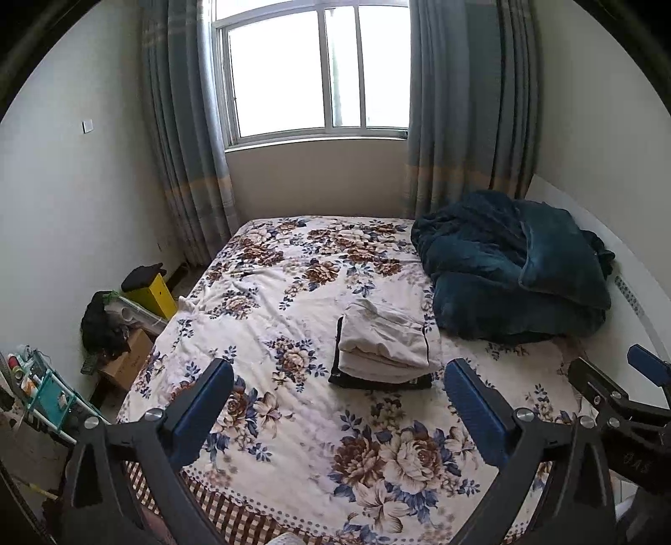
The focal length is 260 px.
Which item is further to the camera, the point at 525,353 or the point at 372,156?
the point at 372,156

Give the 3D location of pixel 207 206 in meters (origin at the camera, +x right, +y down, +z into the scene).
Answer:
(-1.020, -0.613, 1.794)

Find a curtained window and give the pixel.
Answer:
(315,71)

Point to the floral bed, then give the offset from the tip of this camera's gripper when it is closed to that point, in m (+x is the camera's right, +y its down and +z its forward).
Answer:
(294, 440), offset (-0.116, 0.395, 0.476)

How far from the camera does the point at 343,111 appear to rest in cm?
148.5

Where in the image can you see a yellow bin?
(153, 294)

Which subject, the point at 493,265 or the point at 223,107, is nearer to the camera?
the point at 493,265

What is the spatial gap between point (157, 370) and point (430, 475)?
100.4 cm

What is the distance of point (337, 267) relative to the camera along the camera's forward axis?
1.212 m

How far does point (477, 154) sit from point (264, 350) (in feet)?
5.316

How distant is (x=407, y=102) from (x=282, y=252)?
1273 millimetres

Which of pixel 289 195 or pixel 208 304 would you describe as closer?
pixel 208 304

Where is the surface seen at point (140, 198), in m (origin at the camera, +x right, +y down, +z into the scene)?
(-1.584, -0.693, 1.545)

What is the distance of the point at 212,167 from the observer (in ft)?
5.240

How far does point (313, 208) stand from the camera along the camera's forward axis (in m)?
1.824

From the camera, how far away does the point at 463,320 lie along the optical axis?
804 millimetres

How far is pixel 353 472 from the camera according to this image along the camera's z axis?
53.6 cm

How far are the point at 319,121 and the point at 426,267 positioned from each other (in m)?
1.300

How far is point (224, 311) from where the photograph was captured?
3.368 feet

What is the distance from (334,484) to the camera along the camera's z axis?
1.671 feet
